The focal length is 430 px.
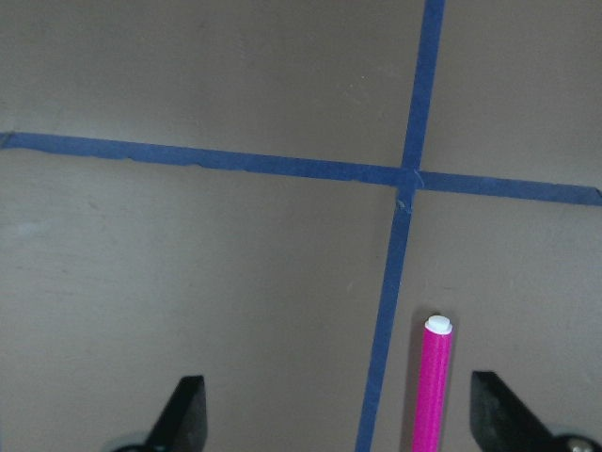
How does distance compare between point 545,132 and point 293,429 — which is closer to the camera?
point 545,132

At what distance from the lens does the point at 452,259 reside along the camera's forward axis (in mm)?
246

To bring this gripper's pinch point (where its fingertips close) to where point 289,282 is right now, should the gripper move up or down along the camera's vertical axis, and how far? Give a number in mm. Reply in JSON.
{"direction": "up", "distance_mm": 26}

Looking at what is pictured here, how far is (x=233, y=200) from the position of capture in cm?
23.8

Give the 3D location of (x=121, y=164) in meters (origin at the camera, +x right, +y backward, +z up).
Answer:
(-0.099, -0.234, 0.032)

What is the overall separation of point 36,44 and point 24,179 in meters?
0.07

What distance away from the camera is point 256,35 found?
217 millimetres

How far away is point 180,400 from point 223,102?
15.2 centimetres

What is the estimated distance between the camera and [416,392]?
0.27 meters

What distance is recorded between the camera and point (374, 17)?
21.5cm

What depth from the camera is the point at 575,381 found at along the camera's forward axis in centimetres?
26.4

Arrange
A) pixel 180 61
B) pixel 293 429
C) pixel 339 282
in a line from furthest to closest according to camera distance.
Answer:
pixel 293 429
pixel 339 282
pixel 180 61

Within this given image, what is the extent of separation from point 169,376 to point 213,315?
0.162 feet

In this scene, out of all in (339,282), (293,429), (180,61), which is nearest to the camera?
(180,61)

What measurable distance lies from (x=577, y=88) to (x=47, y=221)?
0.29m

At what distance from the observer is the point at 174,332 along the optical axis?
0.26 m

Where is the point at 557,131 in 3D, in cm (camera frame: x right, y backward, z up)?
(13.2, -22.8, 4.8)

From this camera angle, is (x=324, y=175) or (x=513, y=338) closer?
(x=324, y=175)

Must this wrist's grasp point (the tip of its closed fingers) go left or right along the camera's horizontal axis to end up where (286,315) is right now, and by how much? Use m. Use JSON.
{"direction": "left", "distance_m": 0.023}

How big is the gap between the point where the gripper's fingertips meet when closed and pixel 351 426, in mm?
133

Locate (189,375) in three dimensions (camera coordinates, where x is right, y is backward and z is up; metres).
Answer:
(-0.072, -0.268, -0.094)

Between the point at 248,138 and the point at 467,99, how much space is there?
0.12 meters

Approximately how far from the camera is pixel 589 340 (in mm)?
257

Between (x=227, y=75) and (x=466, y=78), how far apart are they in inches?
4.80

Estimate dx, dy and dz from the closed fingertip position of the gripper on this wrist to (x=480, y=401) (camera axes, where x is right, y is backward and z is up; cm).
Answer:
(4.4, 2.2, 0.4)

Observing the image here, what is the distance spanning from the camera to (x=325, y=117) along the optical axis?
22.7 cm

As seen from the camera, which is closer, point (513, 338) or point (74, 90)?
point (74, 90)
